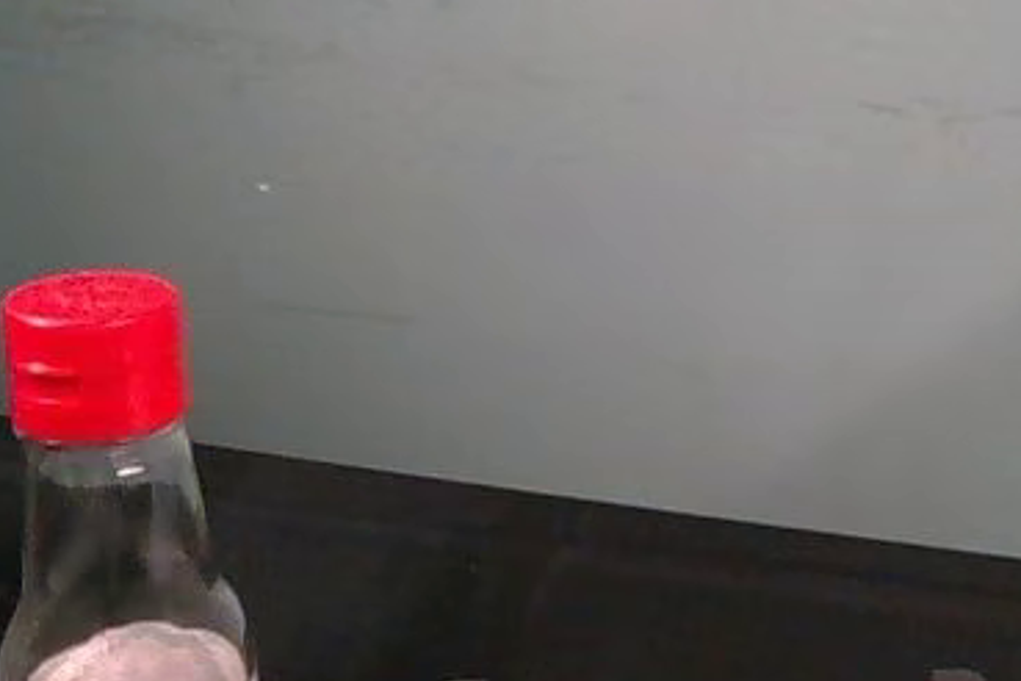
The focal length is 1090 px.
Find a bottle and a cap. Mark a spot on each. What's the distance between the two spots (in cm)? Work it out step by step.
Bottle: pixel (128, 654), depth: about 20.4 cm
Cap: pixel (92, 336), depth: about 18.6 cm
Offset across the image: about 6.1 cm
Depth offset = 20.4 - 18.6 = 1.8 cm
Distance = sqrt(offset across the image^2 + depth offset^2) = sqrt(6.1^2 + 1.8^2) = 6.4 cm
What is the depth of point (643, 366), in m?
0.81
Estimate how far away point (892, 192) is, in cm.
74.3
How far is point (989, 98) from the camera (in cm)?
71.4
